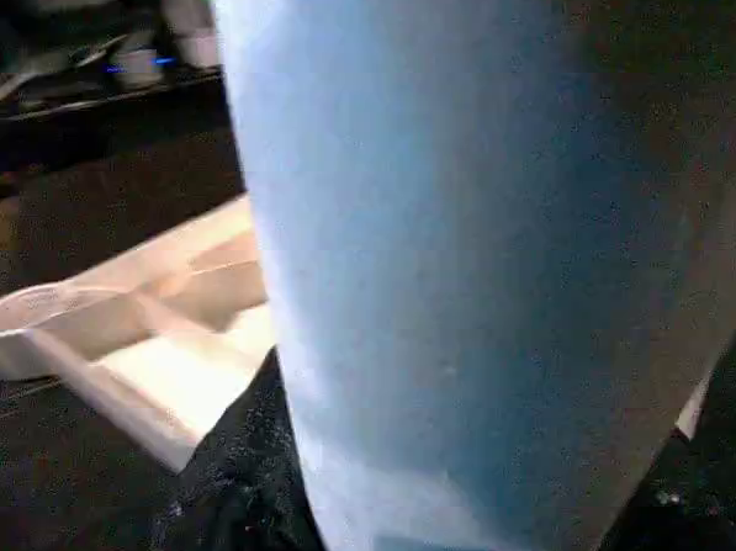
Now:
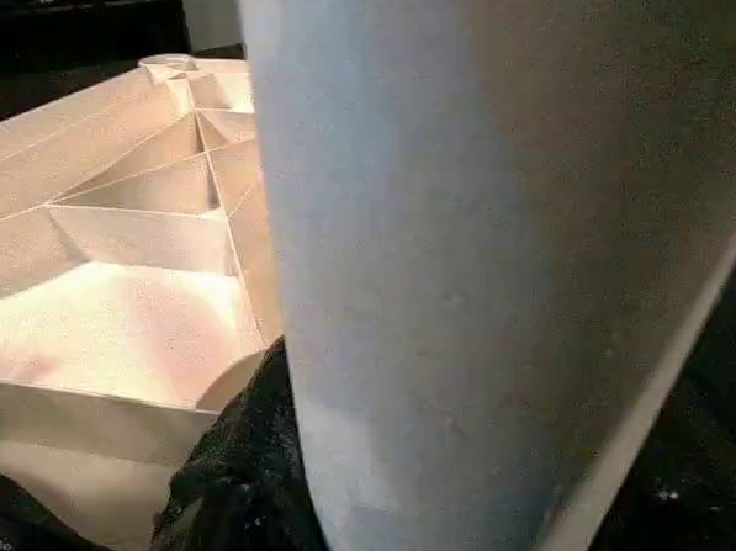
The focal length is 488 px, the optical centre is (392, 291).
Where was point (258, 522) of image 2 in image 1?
on the gripper
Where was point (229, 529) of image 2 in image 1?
on the gripper
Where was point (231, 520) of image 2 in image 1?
on the gripper
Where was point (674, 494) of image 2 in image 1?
on the gripper
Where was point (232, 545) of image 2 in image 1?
on the gripper
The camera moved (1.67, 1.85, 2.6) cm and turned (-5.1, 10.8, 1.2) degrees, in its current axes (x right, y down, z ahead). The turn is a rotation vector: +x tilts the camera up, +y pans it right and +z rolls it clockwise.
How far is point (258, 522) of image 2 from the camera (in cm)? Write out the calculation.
In image 1: it moves with the camera, so can't triangulate
Depth by eye ≈ 6.9 cm
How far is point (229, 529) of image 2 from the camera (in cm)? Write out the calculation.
In image 1: it moves with the camera, so can't triangulate
Depth by eye ≈ 6.4 cm
